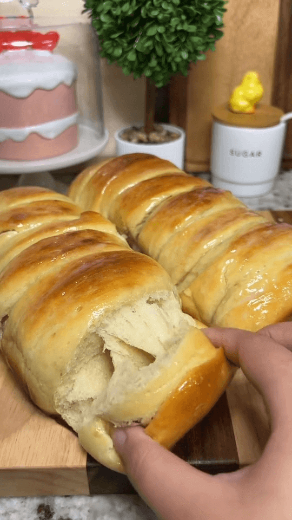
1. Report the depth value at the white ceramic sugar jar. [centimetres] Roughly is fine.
88 centimetres
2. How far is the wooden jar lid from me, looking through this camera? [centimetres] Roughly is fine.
87 centimetres
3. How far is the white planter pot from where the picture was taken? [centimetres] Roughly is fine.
89 centimetres
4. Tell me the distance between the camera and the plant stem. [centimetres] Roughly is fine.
90 centimetres
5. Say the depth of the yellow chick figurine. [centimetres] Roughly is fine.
87 centimetres
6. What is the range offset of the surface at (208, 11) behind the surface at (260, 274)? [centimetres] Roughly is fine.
18 centimetres
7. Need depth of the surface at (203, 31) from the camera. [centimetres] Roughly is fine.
82 centimetres
